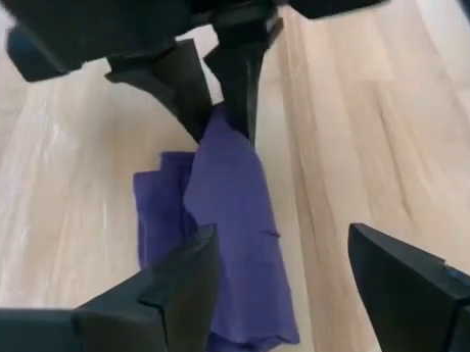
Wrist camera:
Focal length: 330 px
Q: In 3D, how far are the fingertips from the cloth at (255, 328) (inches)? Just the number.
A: 2.4
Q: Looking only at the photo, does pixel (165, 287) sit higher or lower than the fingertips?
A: lower
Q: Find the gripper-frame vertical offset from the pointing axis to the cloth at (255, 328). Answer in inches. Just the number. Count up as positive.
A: -2.2
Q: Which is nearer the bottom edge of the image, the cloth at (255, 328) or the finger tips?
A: the cloth at (255, 328)
